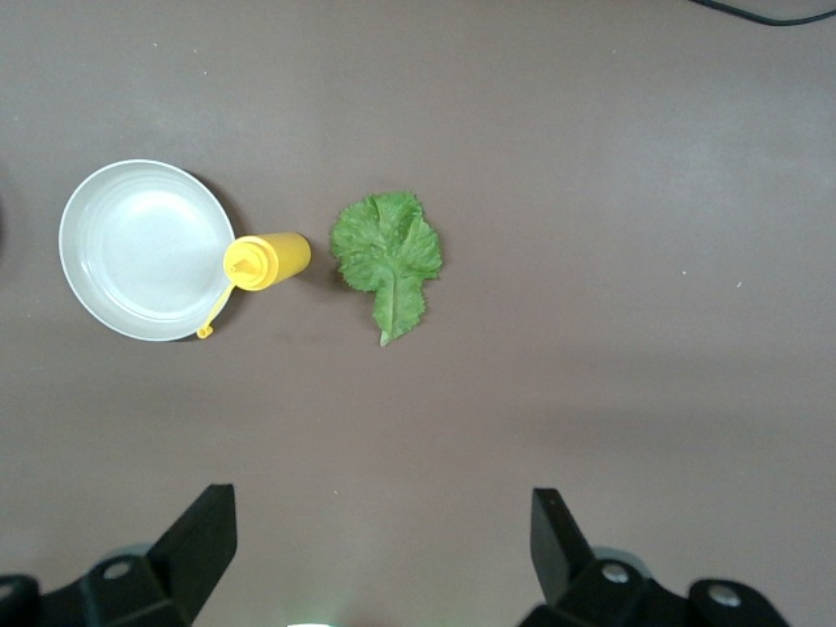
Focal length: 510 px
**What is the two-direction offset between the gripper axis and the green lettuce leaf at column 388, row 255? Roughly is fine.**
Left by 2 centimetres, up by 8 centimetres.

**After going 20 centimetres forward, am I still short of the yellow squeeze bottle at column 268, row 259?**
Yes.

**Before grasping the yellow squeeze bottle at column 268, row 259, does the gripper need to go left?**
Yes.

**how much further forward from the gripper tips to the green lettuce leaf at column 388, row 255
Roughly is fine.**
40 centimetres.

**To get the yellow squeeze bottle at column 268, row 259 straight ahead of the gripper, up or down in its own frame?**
Up.

